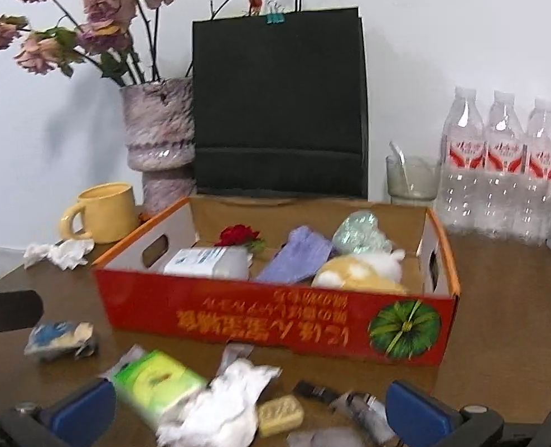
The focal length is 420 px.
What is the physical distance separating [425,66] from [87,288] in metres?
0.581

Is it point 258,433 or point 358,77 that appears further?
point 358,77

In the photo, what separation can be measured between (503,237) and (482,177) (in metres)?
0.107

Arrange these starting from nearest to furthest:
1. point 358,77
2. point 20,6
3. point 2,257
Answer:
point 358,77
point 20,6
point 2,257

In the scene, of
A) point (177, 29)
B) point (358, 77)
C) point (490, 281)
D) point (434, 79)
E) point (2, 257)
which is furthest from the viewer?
point (2, 257)

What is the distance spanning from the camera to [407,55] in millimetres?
588

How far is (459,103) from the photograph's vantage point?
1.834ft

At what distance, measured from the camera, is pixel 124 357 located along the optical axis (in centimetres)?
33.5

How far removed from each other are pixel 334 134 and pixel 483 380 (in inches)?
14.41

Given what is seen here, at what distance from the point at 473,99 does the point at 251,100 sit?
32.5 cm

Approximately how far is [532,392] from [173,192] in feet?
1.940

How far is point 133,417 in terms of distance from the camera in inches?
10.88

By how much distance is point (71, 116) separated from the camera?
0.825m

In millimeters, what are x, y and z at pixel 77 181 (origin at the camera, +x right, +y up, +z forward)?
(-452, 107, 880)

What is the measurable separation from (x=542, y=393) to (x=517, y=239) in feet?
1.203

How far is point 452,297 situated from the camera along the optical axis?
0.295m

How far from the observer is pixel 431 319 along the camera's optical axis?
30.3 cm

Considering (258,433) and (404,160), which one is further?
(404,160)

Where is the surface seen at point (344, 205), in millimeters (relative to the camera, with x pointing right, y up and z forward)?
(87, 23, 521)

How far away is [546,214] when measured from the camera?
0.552 m

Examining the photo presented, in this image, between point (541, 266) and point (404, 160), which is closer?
point (541, 266)

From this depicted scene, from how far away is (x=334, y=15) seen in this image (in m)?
0.498

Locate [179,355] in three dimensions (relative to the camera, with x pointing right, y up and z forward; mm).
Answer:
(-85, -117, 350)
